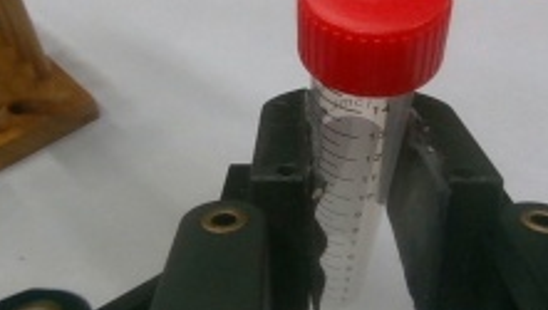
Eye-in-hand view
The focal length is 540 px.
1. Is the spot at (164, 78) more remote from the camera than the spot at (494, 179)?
Yep
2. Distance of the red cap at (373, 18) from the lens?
5.6 cm
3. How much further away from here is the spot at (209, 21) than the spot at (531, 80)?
9.0 cm
